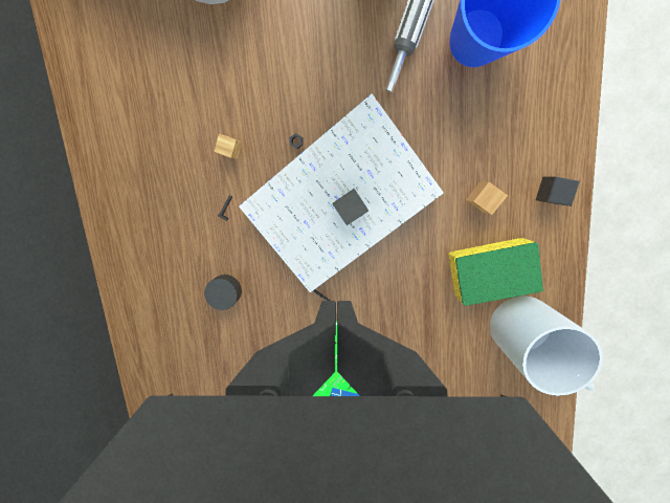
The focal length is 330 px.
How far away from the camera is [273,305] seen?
1.599 ft

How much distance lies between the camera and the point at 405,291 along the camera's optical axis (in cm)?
47.1

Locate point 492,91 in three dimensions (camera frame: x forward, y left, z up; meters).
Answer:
(0.410, -0.193, 0.195)

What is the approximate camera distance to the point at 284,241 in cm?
43.1

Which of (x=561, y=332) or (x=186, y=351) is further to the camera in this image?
(x=186, y=351)

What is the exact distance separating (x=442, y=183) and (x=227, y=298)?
32.9 centimetres

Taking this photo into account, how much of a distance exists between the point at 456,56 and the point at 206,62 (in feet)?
1.006

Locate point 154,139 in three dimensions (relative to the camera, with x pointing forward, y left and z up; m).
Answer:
(0.447, 0.241, 0.149)

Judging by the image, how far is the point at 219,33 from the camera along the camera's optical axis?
0.415m

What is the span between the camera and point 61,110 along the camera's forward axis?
447mm

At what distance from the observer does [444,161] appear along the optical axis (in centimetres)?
43.1

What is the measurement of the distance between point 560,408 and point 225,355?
505 mm

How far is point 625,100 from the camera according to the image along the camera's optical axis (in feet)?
3.337

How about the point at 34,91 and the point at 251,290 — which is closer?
the point at 251,290

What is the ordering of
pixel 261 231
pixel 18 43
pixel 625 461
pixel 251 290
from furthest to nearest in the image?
pixel 625 461, pixel 18 43, pixel 251 290, pixel 261 231

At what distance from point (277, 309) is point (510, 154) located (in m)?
0.375

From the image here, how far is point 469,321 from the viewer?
0.474m
